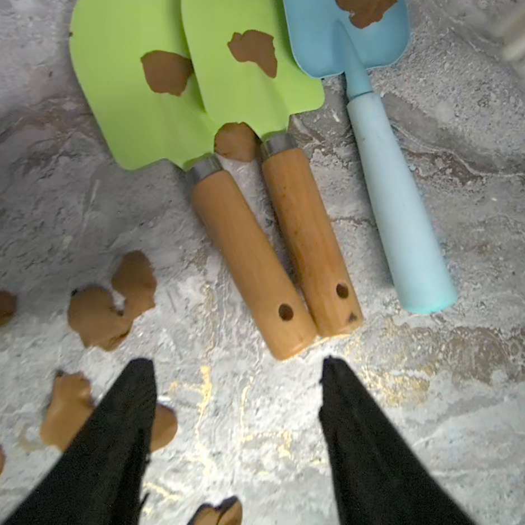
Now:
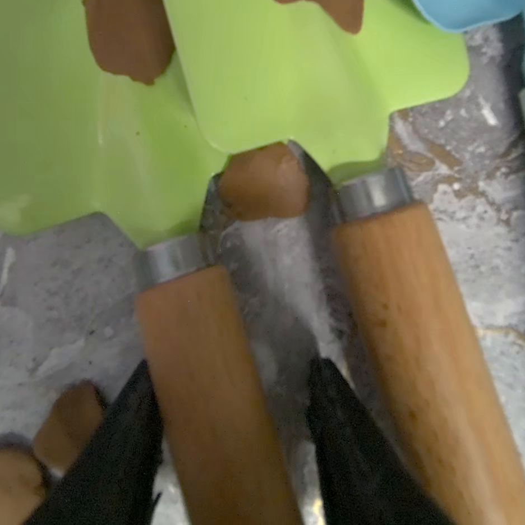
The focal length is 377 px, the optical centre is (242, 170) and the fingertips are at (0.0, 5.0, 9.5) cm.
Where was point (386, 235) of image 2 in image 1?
[284, 159]
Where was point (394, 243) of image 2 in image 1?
[288, 162]
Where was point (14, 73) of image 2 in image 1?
[115, 87]
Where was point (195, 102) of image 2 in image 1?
[204, 101]
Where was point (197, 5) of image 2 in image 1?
[203, 60]
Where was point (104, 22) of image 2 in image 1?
[152, 68]
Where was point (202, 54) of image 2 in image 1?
[206, 82]
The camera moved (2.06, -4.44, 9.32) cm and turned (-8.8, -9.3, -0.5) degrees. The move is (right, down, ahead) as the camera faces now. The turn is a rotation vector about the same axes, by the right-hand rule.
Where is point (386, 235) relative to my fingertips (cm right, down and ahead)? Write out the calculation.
In image 1: (284, 159)
Lens distortion: small
Without the rotation = (284, 159) rotated by (8.8, 9.3, 0.5) degrees = (349, 100)
Disparity in y = 100 - 235 = -135 px
Pixels from centre = 100 - 170 = -70 px
Depth = (focal length * move down - pixels from centre * move ahead) / disparity = (377 * (-4.44) - (-70) * 9.32) / (-135) = (-1673.88 - (-652.4)) / (-135) = -1021.48 / (-135) = 7.6 cm
Right of the camera = (x - centre x) * depth / focal length = (386 - 242) * 7.6 / 377 = 2.9 cm
Down from the camera = (y - centre y) * depth / focal length = (235 - 170) * 7.6 / 377 = 1.3 cm
Offset = (right, down, depth) - fingertips = (2.9, 1.3, 7.6) - (0.0, 5.0, 9.5) = (2.9, -3.7, -1.9) cm
Between the fingers? no
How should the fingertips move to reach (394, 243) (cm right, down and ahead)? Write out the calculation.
In image 1: (288, 162)
Lens distortion: small
Without the rotation = (288, 162) rotated by (8.8, 9.3, 0.5) degrees = (354, 103)
Disparity in y = 103 - 243 = -140 px
Pixels from centre = 103 - 170 = -67 px
Depth = (focal length * move down - pixels from centre * move ahead) / disparity = (377 * (-4.44) - (-67) * 9.32) / (-140) = (-1673.88 - (-624.44)) / (-140) = -1049.44 / (-140) = 7.5 cm
Right of the camera ~ 3.0 cm
Down from the camera ~ 1.3 cm
Offset = (right, down, depth) - fingertips = (3.0, 1.3, 7.5) - (0.0, 5.0, 9.5) = (3.0, -3.7, -2.0) cm
Between the fingers? no
